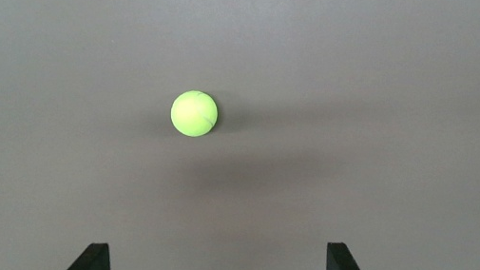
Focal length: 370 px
sensor-to-yellow-green tennis ball located at x=194, y=107 distance: 20 in
